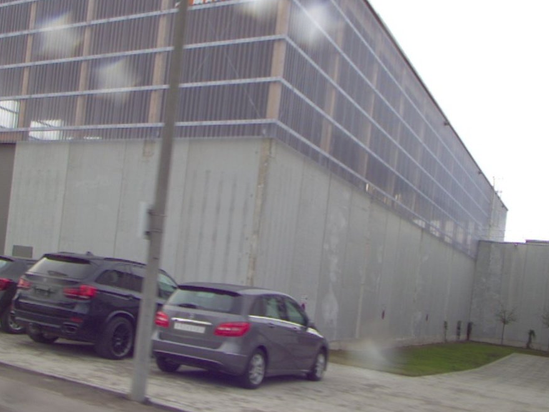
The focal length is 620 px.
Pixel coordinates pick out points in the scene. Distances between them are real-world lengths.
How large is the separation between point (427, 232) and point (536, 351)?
1537 centimetres

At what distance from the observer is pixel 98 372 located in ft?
27.7

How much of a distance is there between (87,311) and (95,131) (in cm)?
1270

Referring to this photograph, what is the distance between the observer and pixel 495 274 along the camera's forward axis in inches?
2018

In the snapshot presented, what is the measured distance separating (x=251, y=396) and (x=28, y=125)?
18.6 meters

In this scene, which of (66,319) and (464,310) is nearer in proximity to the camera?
(66,319)

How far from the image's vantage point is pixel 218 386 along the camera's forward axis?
9.06 metres

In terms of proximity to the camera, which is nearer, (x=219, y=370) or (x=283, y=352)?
(x=219, y=370)

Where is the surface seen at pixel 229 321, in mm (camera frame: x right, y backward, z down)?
(-661, -8959, 1634)

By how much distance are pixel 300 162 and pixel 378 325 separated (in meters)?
11.7

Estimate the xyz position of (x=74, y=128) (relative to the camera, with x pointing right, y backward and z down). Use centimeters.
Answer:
(-715, -2204, -266)

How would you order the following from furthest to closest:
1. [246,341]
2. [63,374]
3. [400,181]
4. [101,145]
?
[400,181], [101,145], [246,341], [63,374]

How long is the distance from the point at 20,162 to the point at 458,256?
31894mm

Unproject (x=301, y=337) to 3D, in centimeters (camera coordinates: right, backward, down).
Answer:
(45, -1059, 220)

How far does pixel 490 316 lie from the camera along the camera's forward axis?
2002 inches

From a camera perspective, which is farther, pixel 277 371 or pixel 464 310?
pixel 464 310

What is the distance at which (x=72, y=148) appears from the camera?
869 inches

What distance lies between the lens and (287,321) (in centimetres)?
1045

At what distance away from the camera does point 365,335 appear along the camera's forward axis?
27.2 m

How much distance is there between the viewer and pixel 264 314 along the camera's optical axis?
31.8ft

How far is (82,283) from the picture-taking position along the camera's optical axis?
9917 millimetres

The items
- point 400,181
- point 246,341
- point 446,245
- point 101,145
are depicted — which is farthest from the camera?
point 446,245

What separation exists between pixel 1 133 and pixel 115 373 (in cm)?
1789
